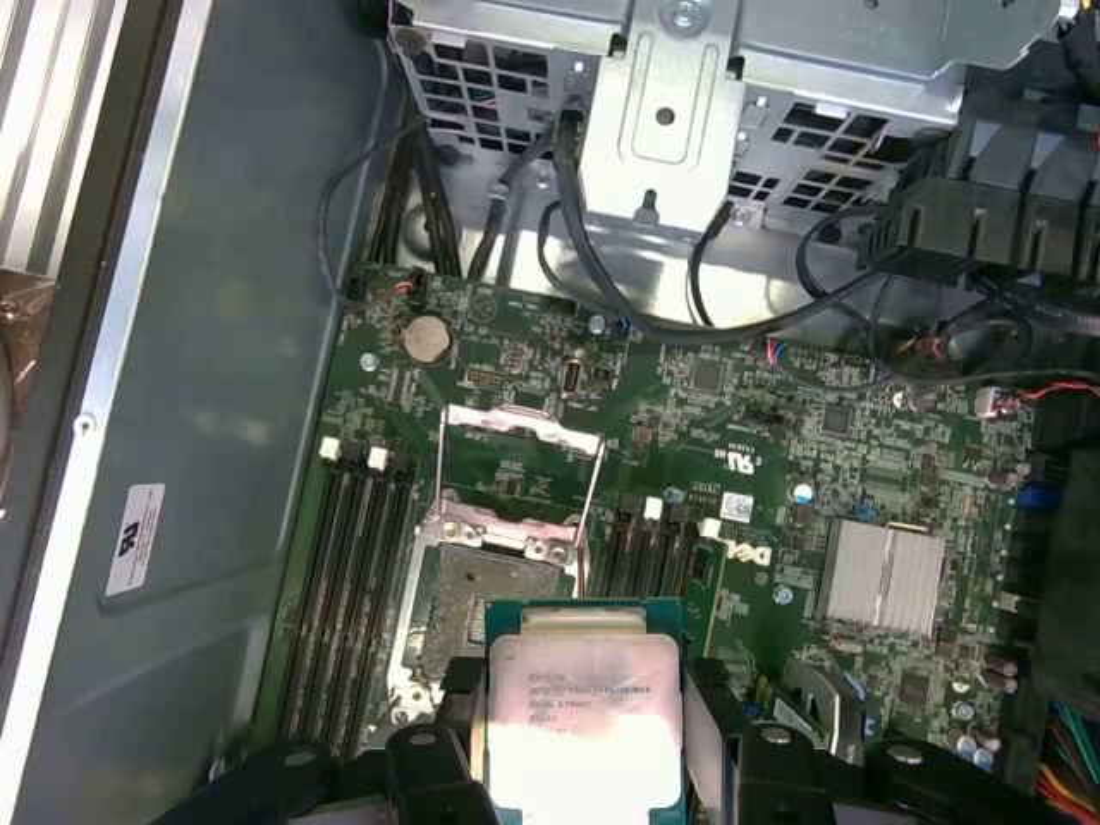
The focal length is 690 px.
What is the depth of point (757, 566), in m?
0.290
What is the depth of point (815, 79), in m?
0.223
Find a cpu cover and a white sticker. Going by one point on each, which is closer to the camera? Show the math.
Cpu cover: at (521, 427), depth ~ 29.5 cm
White sticker: at (136, 540), depth ~ 18.6 cm
Compare the depths: 18.6 < 29.5
Answer: white sticker
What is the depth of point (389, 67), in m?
0.299
